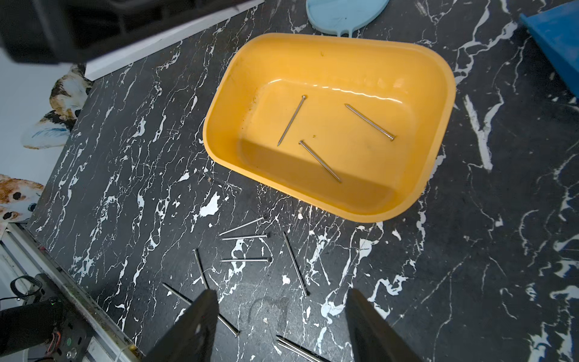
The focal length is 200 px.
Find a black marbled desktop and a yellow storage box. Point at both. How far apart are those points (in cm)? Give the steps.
Black marbled desktop: pixel (125, 157), depth ≈ 40.3 cm
Yellow storage box: pixel (332, 39), depth ≈ 22.0 cm
Offset across the image ≈ 37.6 cm
Depth offset = 40.3 - 22.0 = 18.3 cm
Total distance = √(offset across the image² + depth offset²) = √(37.6² + 18.3²) = 41.8 cm
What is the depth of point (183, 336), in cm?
6.6
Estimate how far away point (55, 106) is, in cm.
51.6
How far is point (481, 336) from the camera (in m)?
0.183
